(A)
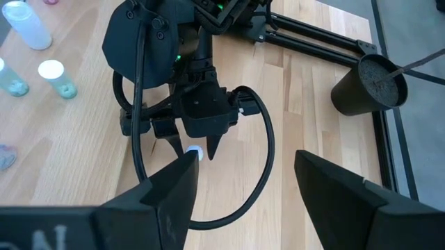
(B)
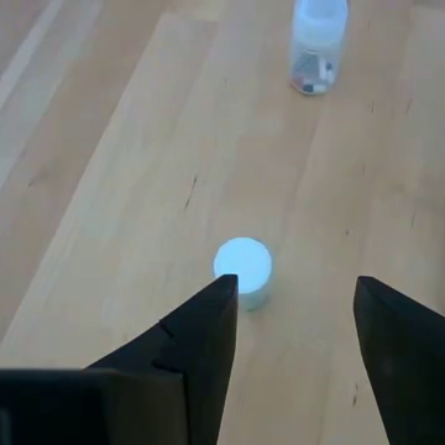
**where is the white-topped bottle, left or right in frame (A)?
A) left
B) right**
A)

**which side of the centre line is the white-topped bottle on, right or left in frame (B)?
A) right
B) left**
A)

